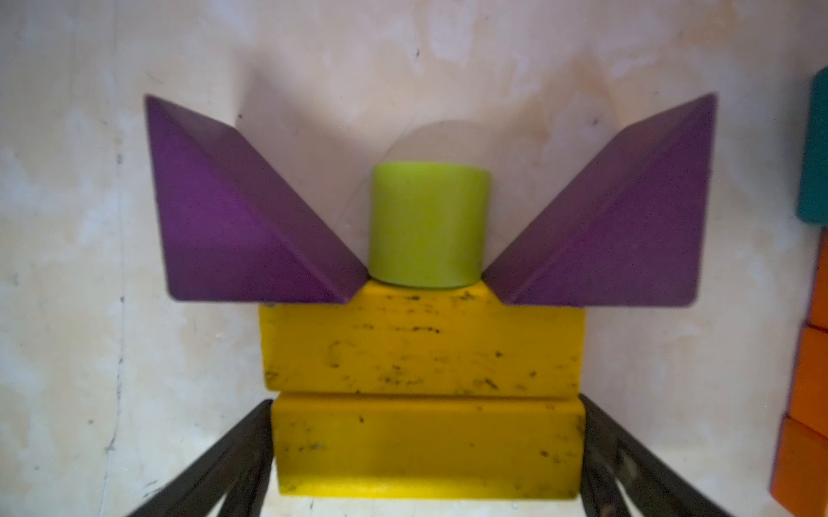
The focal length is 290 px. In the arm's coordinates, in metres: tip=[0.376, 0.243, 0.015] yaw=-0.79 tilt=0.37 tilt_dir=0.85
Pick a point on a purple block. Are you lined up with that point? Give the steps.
Purple block: at (610, 246)
Spot straight below the gripper: (415, 421)
Error right in the image ≈ 0.041 m
Error up in the image ≈ 0.056 m
Image right, in the arm's axes = (cos(yaw), sin(yaw)) = (cos(-0.79), sin(-0.79)) = (0.704, -0.710)
Image up, in the arm's axes = (-sin(yaw), cos(yaw)) = (0.710, 0.704)
Move = error right × image right + error up × image up = 0.041 × (0.704, -0.710) + 0.056 × (0.710, 0.704) = (0.069, 0.010) m
New position = tip + move = (0.376, 0.243) + (0.069, 0.010) = (0.445, 0.253) m
Length of the move = √(0.069² + 0.010²) = 0.070 m
Lined up (within 0.02 m)? 0.070 ≥ 0.02, so no
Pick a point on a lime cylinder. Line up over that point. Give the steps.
Lime cylinder: at (429, 198)
Spot straight below the gripper: (415, 421)
Error right in the image ≈ 0.003 m
Error up in the image ≈ 0.066 m
Image right, in the arm's axes = (cos(yaw), sin(yaw)) = (cos(-0.79), sin(-0.79)) = (0.704, -0.710)
Image up, in the arm's axes = (-sin(yaw), cos(yaw)) = (0.710, 0.704)
Move = error right × image right + error up × image up = 0.003 × (0.704, -0.710) + 0.066 × (0.710, 0.704) = (0.049, 0.044) m
New position = tip + move = (0.376, 0.243) + (0.049, 0.044) = (0.425, 0.287) m
Length of the move = √(0.049² + 0.044²) = 0.066 m
Lined up to begin with (within 0.02 m)? 0.066 ≥ 0.02, so no
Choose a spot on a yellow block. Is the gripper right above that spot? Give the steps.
Yellow block: at (358, 446)
Spot straight below the gripper: (415, 421)
Error right in the image ≈ -0.016 m
Error up in the image ≈ 0.002 m
Image right, in the arm's axes = (cos(yaw), sin(yaw)) = (cos(-0.79), sin(-0.79)) = (0.704, -0.710)
Image up, in the arm's axes = (-sin(yaw), cos(yaw)) = (0.710, 0.704)
Move = error right × image right + error up × image up = -0.016 × (0.704, -0.710) + 0.002 × (0.710, 0.704) = (-0.010, 0.013) m
New position = tip + move = (0.376, 0.243) + (-0.010, 0.013) = (0.366, 0.256) m
Length of the move = √((-0.010)² + 0.013²) = 0.016 m
Lined up (within 0.02 m)? 0.016 < 0.02, so yes
